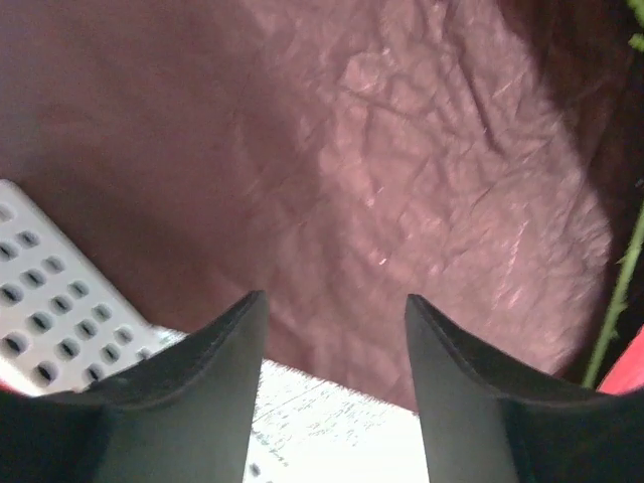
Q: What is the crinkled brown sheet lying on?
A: The crinkled brown sheet is lying on a white surface.
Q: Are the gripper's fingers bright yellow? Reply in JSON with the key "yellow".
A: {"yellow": false}
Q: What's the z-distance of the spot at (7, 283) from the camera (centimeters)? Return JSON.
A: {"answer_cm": 16.9}
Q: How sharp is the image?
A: Somewhat blurry and low-resolution.
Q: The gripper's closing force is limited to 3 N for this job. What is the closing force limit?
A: The closing force limit is 3 N.
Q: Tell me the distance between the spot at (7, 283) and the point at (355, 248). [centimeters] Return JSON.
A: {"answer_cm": 14.9}
